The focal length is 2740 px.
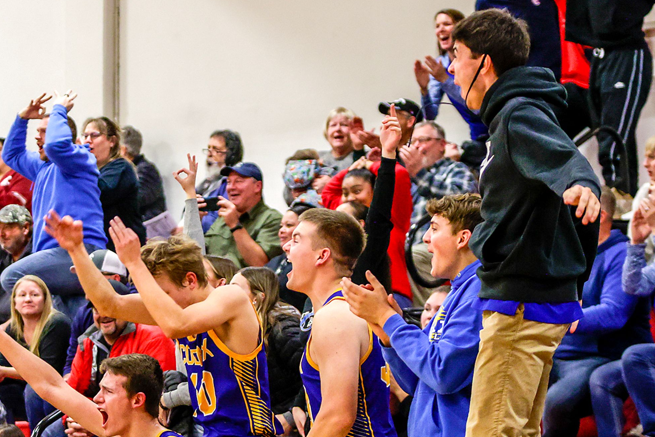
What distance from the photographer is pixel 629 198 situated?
1607 centimetres

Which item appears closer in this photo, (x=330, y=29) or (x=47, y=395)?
(x=47, y=395)

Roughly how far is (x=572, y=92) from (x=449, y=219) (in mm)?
7649

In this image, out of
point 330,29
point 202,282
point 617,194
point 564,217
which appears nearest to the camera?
point 564,217

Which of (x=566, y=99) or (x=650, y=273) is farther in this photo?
(x=650, y=273)

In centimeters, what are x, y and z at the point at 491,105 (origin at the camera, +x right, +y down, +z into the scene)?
(49, -34, 820)

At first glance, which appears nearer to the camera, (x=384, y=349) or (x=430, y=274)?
(x=384, y=349)

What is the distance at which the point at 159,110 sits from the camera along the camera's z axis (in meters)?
24.4

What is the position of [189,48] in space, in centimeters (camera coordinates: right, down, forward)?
(-122, -150, 2419)

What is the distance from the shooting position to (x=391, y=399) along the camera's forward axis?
40.5 feet

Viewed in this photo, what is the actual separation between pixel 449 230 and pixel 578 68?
26.3ft

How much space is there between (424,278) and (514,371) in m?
7.23

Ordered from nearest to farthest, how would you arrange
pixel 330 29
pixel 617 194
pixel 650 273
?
1. pixel 650 273
2. pixel 617 194
3. pixel 330 29

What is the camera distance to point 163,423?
12187mm

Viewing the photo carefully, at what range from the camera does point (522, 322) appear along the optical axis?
7.87 metres

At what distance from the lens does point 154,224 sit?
19863 mm

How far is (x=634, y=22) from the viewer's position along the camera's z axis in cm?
1659

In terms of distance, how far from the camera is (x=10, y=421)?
1605 centimetres

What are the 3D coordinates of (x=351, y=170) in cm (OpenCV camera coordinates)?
(14, -28, 1608)

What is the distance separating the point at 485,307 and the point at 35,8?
18002mm

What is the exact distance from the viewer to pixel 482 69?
8314mm

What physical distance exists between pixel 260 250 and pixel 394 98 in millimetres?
4198

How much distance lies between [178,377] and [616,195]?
3.59 m
